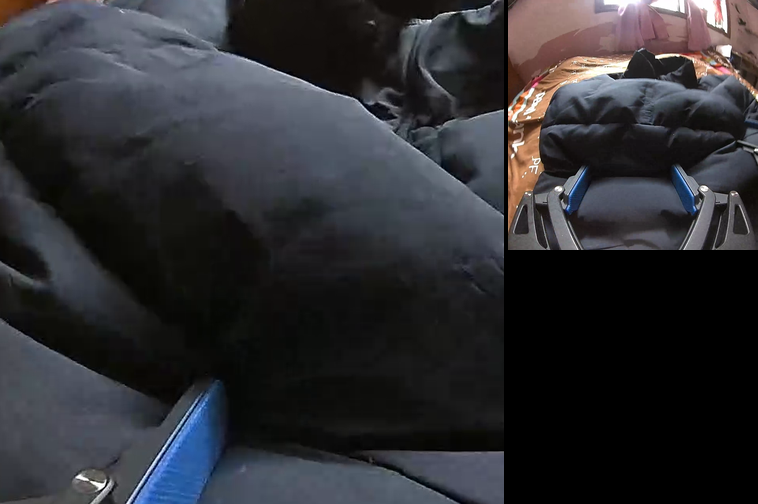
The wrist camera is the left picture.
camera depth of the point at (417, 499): 8.1cm.
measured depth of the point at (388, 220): 9.9cm.
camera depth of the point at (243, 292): 10.8cm.
